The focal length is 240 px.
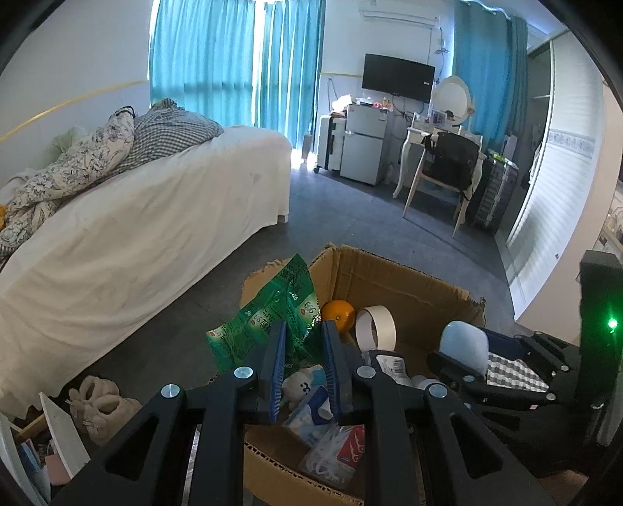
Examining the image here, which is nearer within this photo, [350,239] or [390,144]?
[350,239]

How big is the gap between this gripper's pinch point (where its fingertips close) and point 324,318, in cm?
24.3

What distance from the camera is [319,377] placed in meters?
0.284

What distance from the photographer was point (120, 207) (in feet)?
1.913

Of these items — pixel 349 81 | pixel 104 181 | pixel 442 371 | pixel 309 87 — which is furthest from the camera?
pixel 309 87

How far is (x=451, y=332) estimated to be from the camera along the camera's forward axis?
0.156 metres

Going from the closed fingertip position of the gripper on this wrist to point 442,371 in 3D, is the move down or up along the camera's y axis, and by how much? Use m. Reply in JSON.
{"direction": "down", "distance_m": 0.037}

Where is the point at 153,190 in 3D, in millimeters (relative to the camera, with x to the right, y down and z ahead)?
(-503, -257, 673)

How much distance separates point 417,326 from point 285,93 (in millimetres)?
3207

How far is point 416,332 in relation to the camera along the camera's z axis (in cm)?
34.8

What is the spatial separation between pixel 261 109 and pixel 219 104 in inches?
26.27

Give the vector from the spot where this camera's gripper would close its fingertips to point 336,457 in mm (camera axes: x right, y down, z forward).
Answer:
(36, 164, 59)

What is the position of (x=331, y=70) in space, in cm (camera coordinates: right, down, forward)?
(34.2, -221.9, 202.5)

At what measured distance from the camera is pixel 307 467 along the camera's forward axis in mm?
190

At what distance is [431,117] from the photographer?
171.5cm

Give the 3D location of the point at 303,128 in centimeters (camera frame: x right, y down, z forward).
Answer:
(1.9, -175.0, 268.1)

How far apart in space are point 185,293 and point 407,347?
0.974 meters

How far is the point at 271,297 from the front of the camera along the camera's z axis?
0.135 m

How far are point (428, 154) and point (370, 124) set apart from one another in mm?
736

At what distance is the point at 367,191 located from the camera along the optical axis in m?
2.150

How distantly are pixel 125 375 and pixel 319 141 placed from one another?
248.0 centimetres

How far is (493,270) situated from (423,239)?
0.612 m

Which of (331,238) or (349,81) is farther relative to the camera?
(349,81)

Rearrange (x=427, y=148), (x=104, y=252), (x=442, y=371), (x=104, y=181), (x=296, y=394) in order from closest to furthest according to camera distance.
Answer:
(x=442, y=371) < (x=296, y=394) < (x=104, y=252) < (x=104, y=181) < (x=427, y=148)

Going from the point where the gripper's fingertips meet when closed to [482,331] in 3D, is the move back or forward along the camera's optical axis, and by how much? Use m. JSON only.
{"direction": "forward", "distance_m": 0.029}

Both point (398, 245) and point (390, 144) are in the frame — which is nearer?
point (398, 245)

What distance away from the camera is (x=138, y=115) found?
900 mm
